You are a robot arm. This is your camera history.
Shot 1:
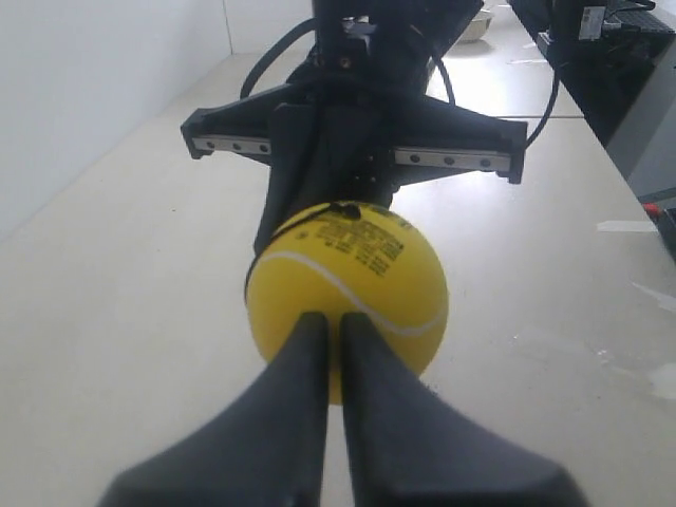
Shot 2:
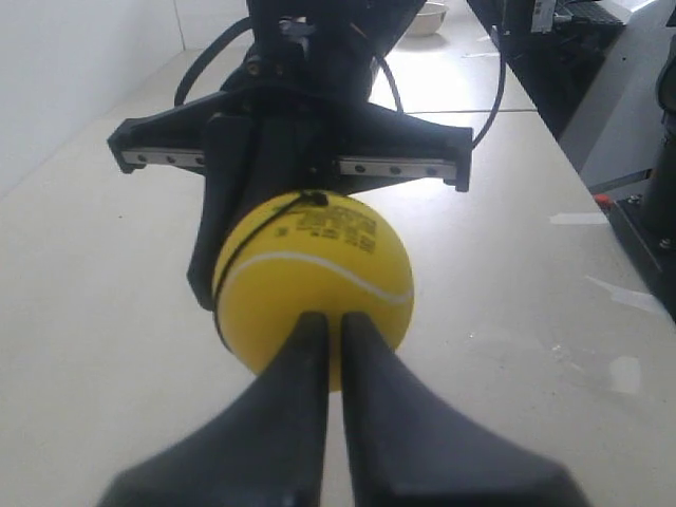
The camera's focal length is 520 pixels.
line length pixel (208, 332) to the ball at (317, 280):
33.2 centimeters
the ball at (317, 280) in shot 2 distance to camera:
12.3 centimeters
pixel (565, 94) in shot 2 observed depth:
122.0 centimeters
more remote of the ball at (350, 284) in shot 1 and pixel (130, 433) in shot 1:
Pixel (130, 433) in shot 1
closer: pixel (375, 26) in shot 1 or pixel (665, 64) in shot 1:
Pixel (375, 26) in shot 1
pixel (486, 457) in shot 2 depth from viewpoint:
5.8 centimeters
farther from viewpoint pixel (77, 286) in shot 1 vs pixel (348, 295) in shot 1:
Pixel (77, 286) in shot 1
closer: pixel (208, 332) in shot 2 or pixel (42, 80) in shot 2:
Pixel (208, 332) in shot 2
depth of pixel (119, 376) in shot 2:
39.6 centimeters
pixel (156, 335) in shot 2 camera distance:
43.0 centimeters
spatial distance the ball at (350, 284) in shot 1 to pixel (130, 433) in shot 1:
30.6 centimeters
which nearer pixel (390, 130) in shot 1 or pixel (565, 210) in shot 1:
Pixel (390, 130) in shot 1
